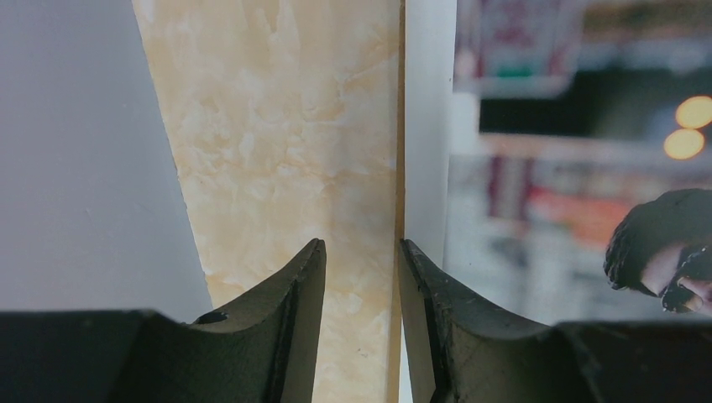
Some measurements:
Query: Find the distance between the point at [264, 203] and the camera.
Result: 18.2 cm.
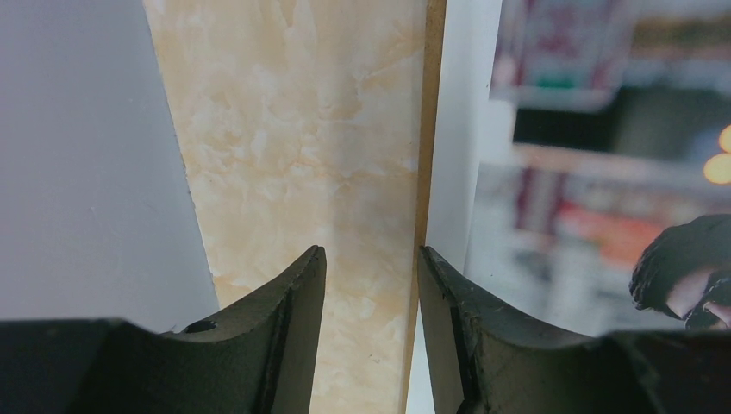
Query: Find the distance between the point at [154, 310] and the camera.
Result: 25.7 cm.
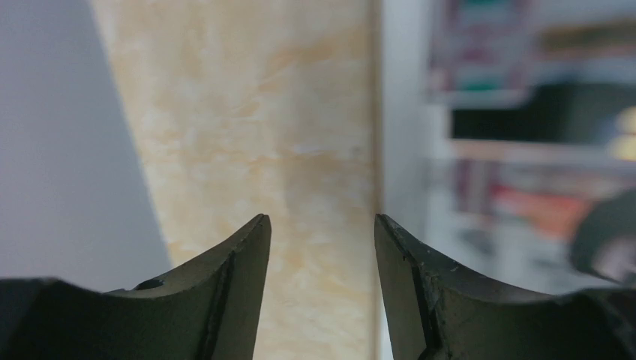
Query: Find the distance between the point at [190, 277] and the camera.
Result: 7.7 cm.
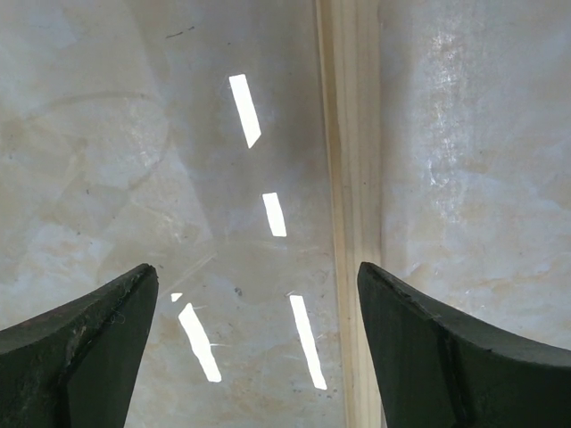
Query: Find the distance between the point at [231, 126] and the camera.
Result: 16.4 cm.
